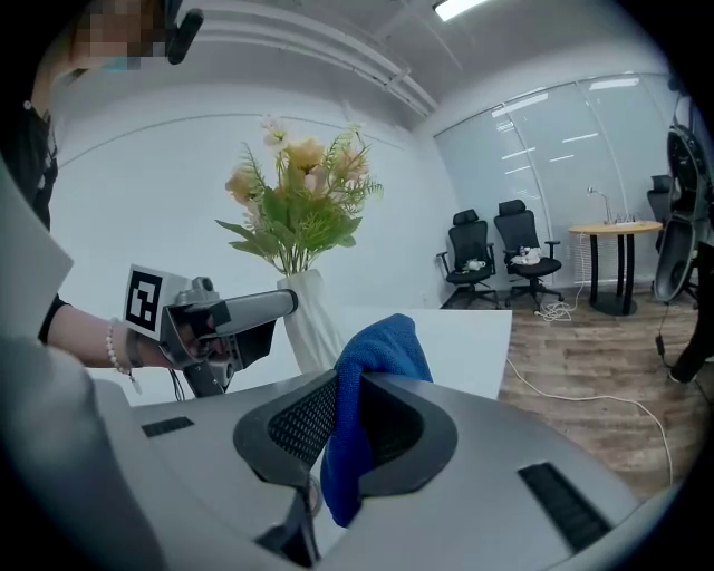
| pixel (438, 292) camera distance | 6 feet. |
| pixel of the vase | (312, 325) |
